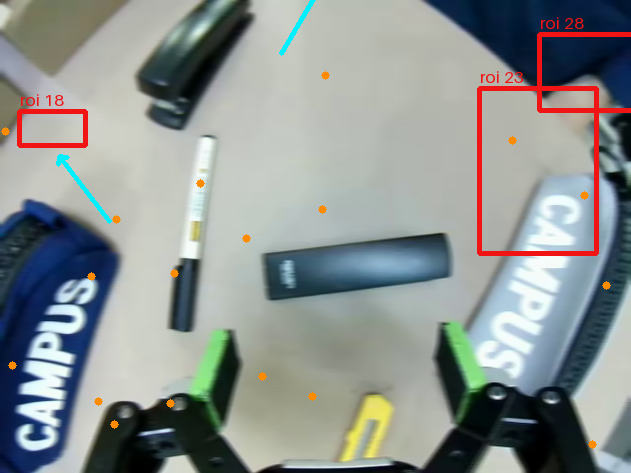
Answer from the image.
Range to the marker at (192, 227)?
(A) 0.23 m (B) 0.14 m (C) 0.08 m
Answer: (A)
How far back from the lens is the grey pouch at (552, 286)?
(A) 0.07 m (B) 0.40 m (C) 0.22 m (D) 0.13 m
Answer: (C)
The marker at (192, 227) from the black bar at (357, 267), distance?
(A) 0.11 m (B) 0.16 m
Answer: (A)
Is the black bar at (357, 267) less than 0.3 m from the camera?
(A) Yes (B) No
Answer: (A)
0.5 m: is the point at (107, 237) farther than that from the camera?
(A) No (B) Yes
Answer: (A)
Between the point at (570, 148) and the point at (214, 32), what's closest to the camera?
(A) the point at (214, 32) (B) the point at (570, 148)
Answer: (A)
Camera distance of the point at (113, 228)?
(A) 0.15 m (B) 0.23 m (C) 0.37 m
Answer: (B)
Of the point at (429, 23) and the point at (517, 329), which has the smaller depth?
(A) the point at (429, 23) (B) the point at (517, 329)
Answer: (B)
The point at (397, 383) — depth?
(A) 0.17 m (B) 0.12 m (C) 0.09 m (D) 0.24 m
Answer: (D)
